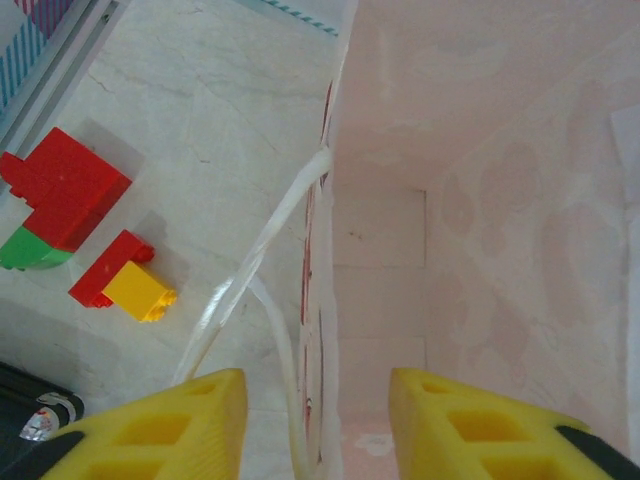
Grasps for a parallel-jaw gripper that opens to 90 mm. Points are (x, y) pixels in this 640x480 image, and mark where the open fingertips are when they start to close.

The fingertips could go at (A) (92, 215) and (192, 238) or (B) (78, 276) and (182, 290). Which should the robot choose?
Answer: B

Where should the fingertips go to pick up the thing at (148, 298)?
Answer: [[131, 331], [145, 223]]

